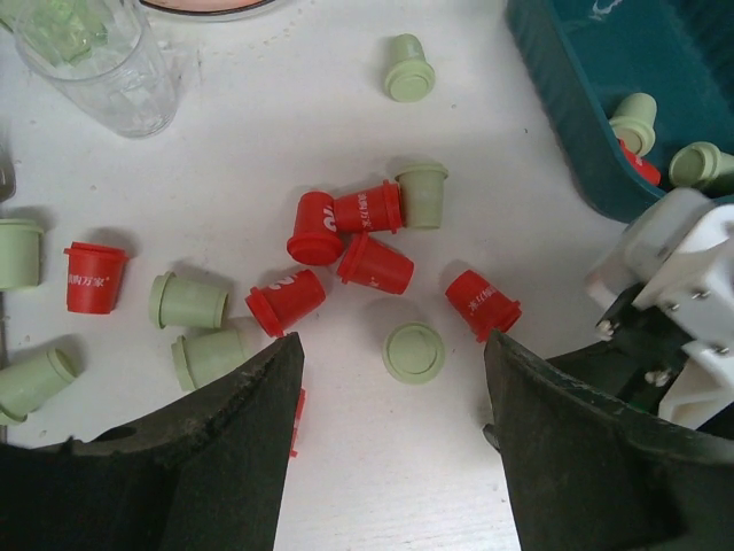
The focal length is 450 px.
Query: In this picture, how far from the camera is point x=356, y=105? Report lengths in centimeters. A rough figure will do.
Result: It's about 34 cm away.
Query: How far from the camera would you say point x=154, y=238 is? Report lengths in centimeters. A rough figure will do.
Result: That's 31 cm.
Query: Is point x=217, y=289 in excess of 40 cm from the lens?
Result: no
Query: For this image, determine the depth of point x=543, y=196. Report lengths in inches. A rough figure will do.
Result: Point x=543, y=196 sits about 13 in away.
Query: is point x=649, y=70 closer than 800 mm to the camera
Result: yes
